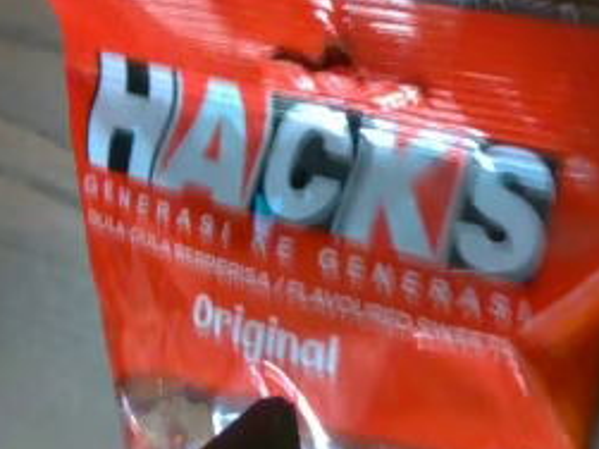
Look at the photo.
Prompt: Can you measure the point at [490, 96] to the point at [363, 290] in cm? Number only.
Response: 3.9

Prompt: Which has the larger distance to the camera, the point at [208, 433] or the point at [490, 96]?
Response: point at [208, 433]

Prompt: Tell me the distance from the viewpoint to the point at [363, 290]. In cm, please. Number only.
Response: 13.4

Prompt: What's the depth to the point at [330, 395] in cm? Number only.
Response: 14.1

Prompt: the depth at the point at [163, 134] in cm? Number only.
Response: 14.6

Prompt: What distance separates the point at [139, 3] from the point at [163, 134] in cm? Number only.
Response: 2.3

